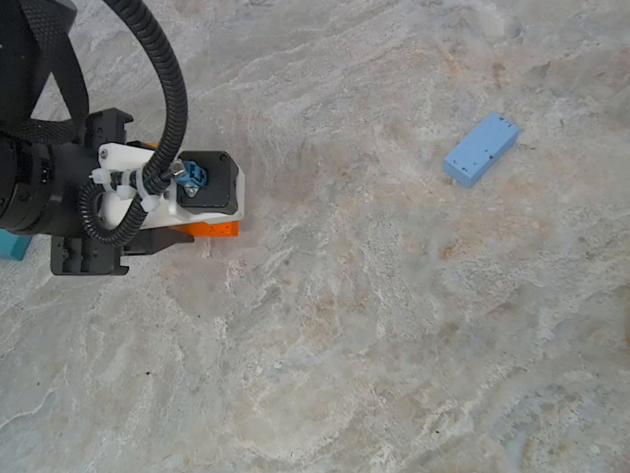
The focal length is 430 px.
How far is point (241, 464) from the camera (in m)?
0.32
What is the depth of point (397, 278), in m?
0.35
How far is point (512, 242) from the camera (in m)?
0.35
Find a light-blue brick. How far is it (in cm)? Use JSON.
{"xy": [494, 134], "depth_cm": 36.8}
